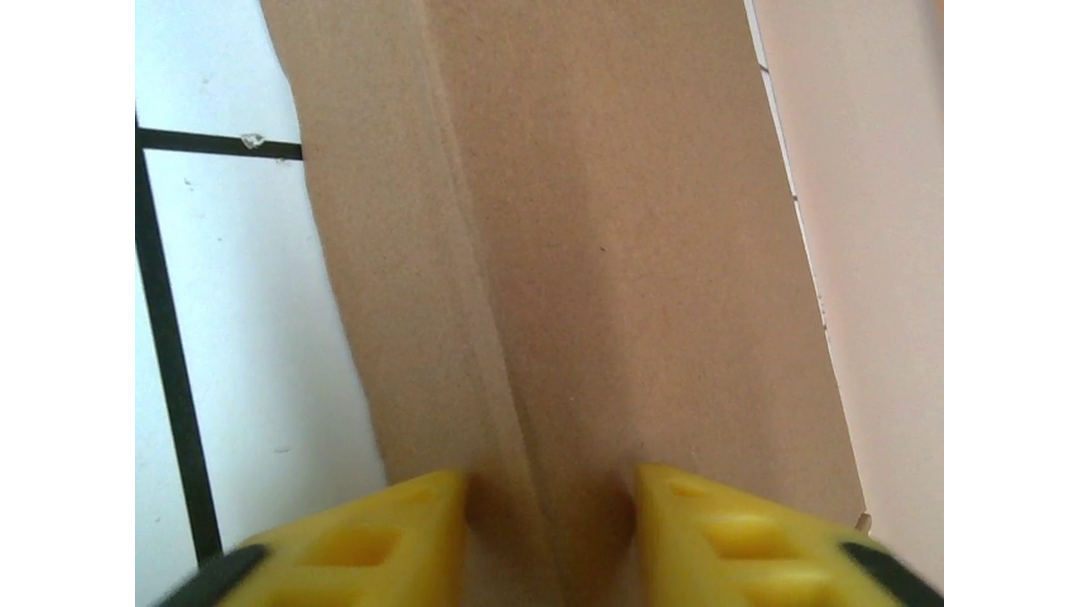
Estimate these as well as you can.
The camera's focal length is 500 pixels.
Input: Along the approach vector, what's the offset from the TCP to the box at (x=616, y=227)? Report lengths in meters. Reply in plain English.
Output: 0.039 m more.
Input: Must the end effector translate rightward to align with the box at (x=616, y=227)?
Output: Yes
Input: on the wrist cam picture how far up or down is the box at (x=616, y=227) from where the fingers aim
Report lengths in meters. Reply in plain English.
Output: 0.039 m up relative to the gripper axis.
